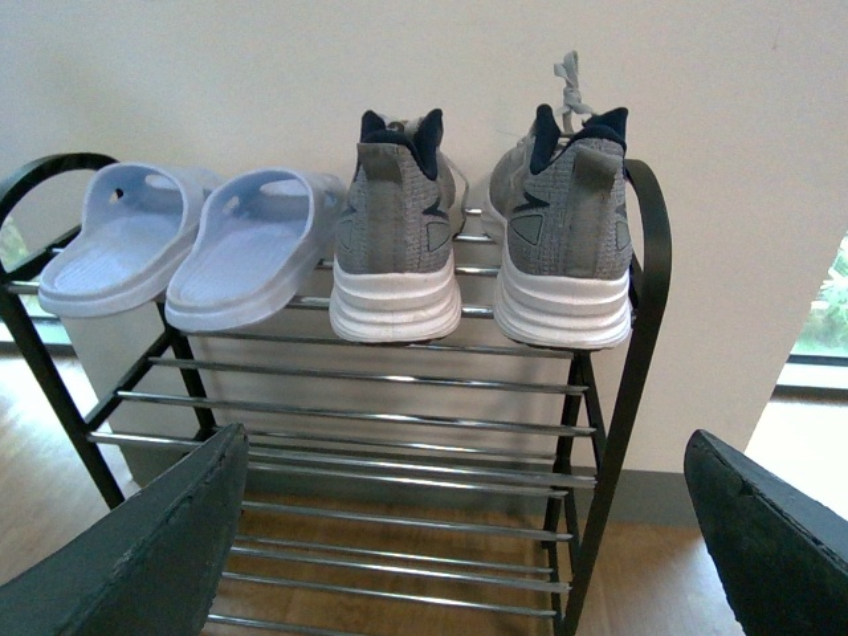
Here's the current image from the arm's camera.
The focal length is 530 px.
The side of the gripper that the slipper at 263,204 is on is the left.
Only counting the approach direction, the slipper at 263,204 is forward of the fingertip plane by 32.8 cm.
